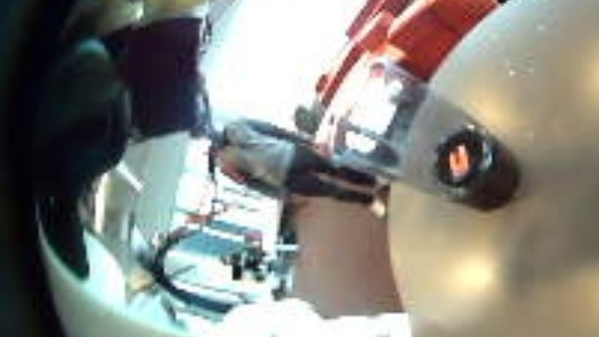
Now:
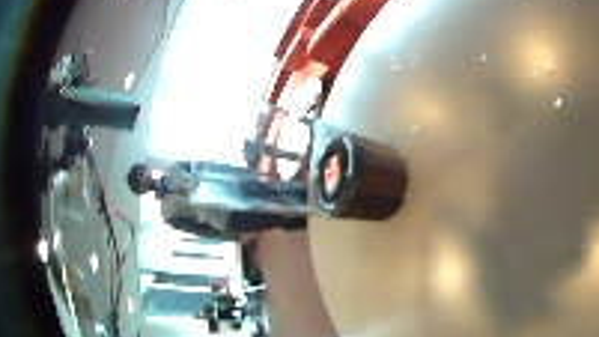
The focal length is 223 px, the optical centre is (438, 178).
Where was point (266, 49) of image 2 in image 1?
[340, 26]
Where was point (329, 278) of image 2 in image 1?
[407, 254]
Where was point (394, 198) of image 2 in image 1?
[504, 194]
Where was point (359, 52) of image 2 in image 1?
[466, 49]
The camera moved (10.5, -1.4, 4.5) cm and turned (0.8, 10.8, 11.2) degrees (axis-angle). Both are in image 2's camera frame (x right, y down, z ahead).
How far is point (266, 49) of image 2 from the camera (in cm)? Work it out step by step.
In image 1: (340, 26)
Lens distortion: too large to triangulate
Depth ≈ 352.0 cm
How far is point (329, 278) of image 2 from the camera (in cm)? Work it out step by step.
In image 1: (407, 254)
Lens distortion: too large to triangulate
Depth ≈ 40.7 cm
